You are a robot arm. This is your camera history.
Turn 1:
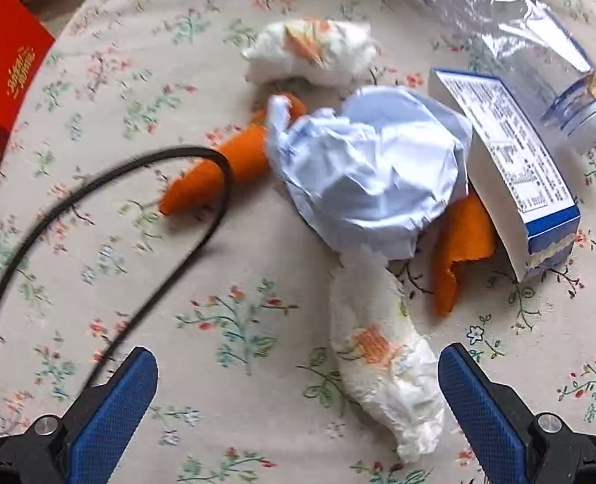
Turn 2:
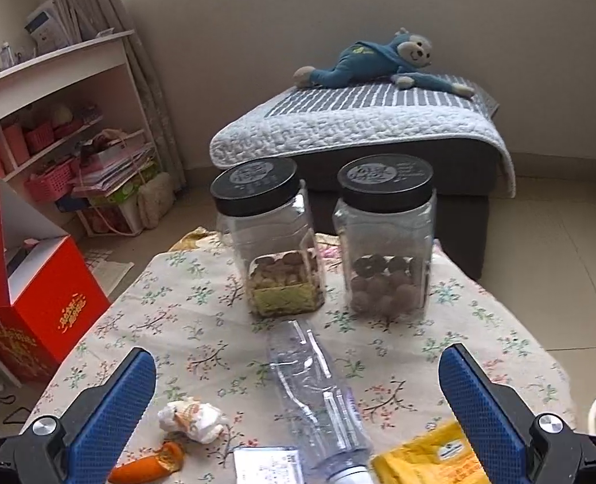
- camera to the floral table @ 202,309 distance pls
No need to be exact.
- Around 45 centimetres.
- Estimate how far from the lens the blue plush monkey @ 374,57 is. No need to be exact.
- Around 79 centimetres.
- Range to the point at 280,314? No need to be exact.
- Around 42 centimetres.
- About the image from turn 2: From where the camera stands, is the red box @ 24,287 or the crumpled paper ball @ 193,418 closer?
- The crumpled paper ball.
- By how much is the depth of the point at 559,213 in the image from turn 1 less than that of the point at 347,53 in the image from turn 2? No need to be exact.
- 68 centimetres.
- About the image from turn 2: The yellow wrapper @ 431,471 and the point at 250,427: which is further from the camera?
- The point at 250,427.
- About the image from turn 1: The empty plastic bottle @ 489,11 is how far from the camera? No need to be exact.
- Around 15 centimetres.
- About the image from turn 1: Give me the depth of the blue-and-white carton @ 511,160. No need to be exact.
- Around 13 centimetres.
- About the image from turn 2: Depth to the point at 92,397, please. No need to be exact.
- Around 8 centimetres.
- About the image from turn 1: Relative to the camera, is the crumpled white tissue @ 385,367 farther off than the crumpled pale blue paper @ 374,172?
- Yes.
